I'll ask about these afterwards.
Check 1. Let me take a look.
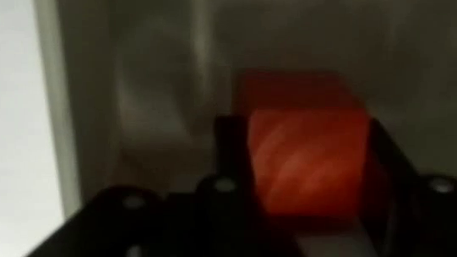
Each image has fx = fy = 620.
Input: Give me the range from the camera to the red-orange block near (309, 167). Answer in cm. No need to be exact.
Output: 15 cm
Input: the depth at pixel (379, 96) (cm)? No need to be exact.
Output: 18 cm
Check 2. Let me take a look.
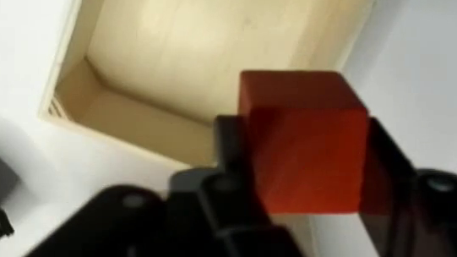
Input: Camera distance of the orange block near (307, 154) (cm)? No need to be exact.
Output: 16 cm
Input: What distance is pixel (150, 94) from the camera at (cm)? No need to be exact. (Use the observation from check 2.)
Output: 37 cm
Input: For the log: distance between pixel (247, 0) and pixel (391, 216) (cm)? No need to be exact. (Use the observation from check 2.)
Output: 22 cm
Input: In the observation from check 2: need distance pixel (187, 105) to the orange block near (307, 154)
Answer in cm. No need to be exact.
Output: 22 cm
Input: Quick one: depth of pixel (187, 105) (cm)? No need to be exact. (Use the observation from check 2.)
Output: 37 cm
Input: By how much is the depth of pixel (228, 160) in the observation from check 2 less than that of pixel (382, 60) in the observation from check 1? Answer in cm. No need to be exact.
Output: 4 cm
